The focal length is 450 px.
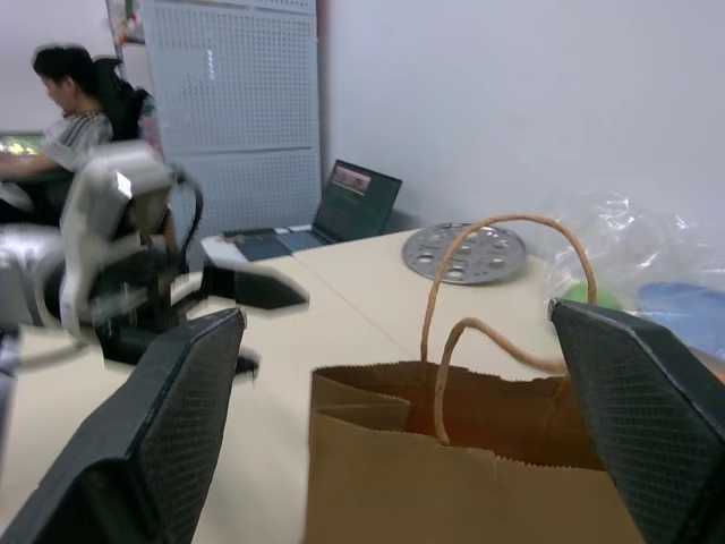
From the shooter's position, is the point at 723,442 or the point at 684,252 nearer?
the point at 723,442

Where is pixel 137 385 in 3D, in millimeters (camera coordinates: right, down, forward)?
(-34, 18, 68)

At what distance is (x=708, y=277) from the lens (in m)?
0.58

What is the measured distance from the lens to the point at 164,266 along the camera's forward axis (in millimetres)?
257

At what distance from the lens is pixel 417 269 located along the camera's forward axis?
737 millimetres

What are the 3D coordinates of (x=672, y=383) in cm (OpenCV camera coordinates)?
(4.7, 1.7, 6.6)

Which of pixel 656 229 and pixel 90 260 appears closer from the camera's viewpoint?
pixel 90 260

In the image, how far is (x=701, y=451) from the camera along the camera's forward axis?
60 mm

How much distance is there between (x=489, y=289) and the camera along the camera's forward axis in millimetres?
686

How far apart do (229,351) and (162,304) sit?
191 millimetres

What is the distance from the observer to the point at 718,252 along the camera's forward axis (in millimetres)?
582

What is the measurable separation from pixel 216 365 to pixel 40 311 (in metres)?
0.23

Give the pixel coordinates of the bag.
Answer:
[454,476]

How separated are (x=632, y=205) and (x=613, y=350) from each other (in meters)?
0.72

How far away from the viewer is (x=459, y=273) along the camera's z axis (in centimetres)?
71.9

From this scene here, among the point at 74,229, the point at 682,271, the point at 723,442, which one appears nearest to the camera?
the point at 723,442

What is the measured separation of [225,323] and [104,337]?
0.18 metres

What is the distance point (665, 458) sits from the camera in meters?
0.07

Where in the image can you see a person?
[67, 125]
